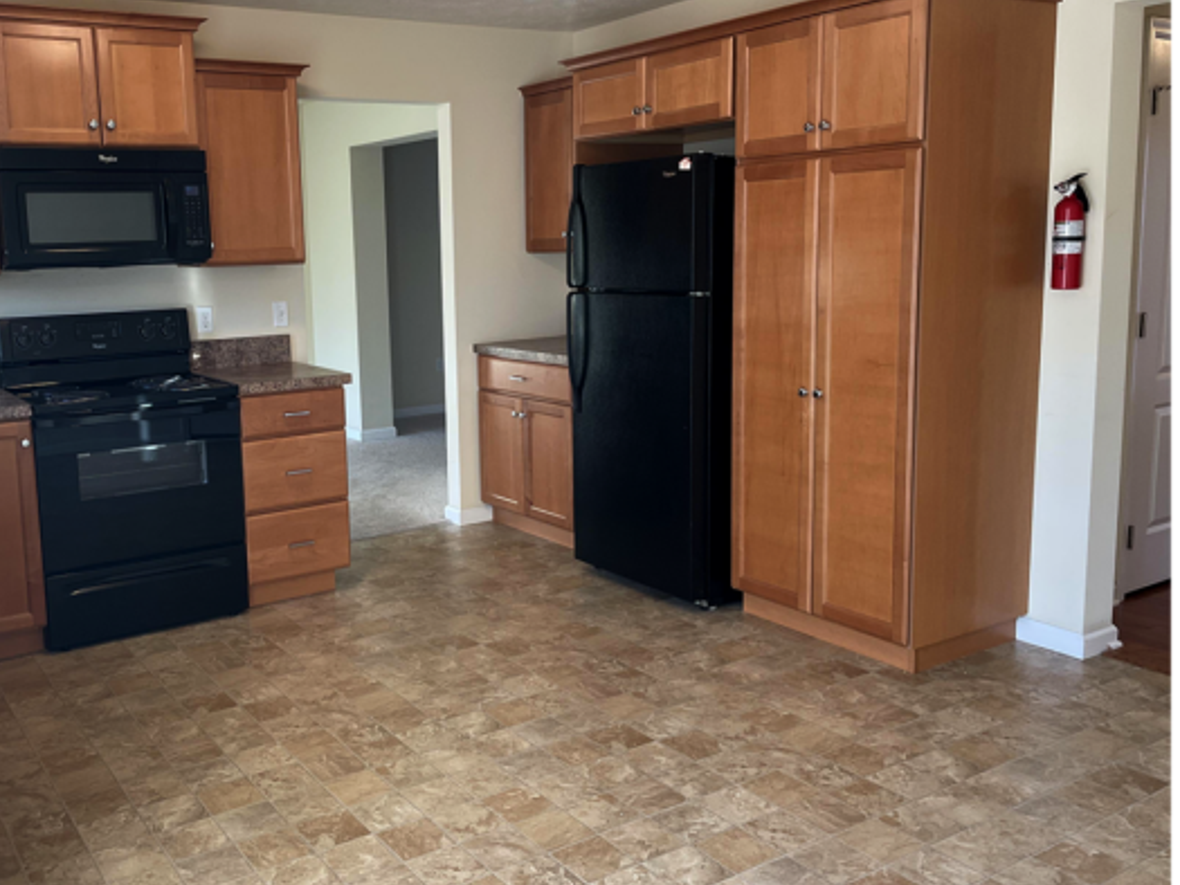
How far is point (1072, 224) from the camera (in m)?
3.344
